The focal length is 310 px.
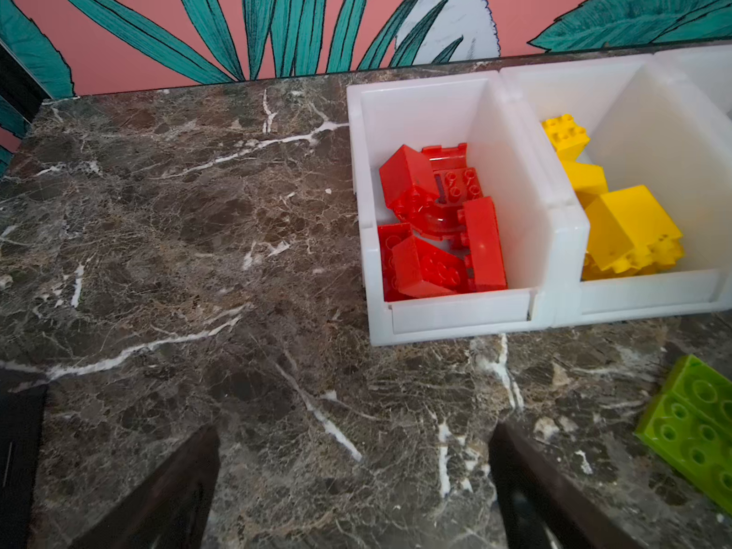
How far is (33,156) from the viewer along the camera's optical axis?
31.9 centimetres

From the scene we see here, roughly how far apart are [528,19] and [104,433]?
57.7 centimetres

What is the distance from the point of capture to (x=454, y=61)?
411 mm

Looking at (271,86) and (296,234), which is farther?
(271,86)

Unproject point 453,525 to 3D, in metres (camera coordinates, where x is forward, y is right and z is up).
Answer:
(0.191, 0.051, -0.140)

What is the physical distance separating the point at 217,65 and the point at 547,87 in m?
0.377

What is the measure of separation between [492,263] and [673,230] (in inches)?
4.09

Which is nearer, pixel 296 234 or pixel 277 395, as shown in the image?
pixel 277 395

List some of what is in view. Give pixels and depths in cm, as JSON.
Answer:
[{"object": "red bin", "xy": [456, 319], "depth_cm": 20.4}]

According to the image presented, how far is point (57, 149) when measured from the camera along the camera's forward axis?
32.3cm

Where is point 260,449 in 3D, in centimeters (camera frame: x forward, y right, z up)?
(20.7, -7.2, -10.9)

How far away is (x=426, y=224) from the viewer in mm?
253

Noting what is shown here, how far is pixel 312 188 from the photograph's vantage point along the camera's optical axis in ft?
0.977

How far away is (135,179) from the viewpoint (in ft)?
0.998

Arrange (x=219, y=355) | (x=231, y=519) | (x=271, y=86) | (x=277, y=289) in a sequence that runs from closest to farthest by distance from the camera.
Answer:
1. (x=231, y=519)
2. (x=219, y=355)
3. (x=277, y=289)
4. (x=271, y=86)

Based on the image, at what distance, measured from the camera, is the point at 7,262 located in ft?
0.871

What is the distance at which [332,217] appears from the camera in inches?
11.15

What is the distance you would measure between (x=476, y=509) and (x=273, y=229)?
24.5 centimetres
